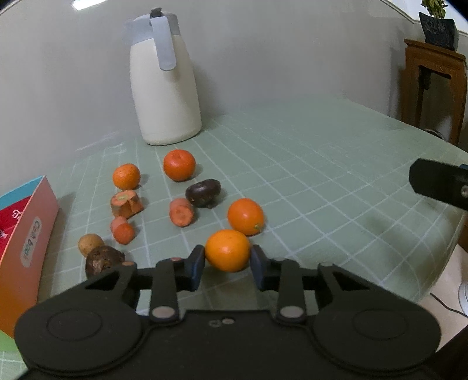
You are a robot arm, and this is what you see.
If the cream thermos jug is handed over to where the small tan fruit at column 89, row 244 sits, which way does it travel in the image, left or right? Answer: left
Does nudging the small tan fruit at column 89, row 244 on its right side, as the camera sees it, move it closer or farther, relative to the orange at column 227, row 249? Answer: farther
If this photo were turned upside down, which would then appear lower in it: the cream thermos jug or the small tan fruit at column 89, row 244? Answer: the cream thermos jug
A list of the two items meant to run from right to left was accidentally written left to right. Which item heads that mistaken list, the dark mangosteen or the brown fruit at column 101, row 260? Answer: the brown fruit
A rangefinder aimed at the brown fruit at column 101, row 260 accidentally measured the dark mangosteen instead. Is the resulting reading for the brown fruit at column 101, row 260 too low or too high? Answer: too high
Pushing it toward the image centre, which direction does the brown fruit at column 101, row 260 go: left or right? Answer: right
